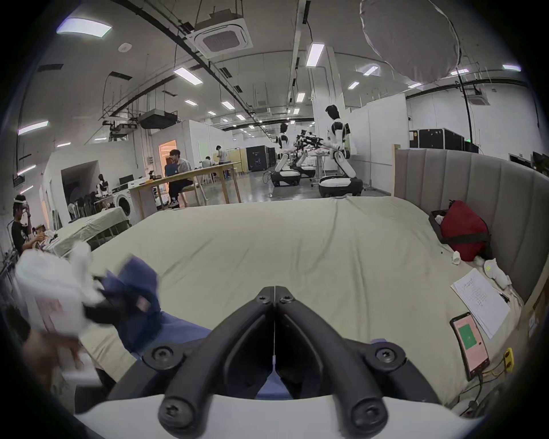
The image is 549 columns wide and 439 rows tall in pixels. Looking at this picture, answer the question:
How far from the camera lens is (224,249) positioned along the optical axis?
1.859 ft

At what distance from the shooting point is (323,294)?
0.334 m

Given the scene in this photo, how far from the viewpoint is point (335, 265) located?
42.3 cm

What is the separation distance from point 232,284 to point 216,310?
89 mm

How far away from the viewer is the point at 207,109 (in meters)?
6.922

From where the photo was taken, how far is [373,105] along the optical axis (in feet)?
7.104

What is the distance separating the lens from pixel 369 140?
260.4cm

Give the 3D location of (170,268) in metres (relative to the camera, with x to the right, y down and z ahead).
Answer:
(-0.351, 0.165, 0.460)

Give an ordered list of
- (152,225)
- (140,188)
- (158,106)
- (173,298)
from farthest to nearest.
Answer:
(158,106), (140,188), (152,225), (173,298)

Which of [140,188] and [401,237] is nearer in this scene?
[401,237]

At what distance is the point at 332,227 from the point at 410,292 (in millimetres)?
412

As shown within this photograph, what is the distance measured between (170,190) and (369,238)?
3.219m

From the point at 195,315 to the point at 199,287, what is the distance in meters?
0.095

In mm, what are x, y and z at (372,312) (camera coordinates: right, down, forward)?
(201, 190, 259)

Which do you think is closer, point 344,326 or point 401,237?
point 344,326

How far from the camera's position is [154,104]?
4839 millimetres

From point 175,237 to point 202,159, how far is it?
7227mm

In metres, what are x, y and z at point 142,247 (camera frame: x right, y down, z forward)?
(-0.645, 0.133, 0.618)

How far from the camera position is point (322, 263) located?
0.437 metres

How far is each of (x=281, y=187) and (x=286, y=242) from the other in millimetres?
3404

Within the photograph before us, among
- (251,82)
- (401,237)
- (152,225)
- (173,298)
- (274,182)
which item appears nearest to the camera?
(173,298)

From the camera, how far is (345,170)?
2.326 meters

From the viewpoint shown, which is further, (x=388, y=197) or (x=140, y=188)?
(x=140, y=188)
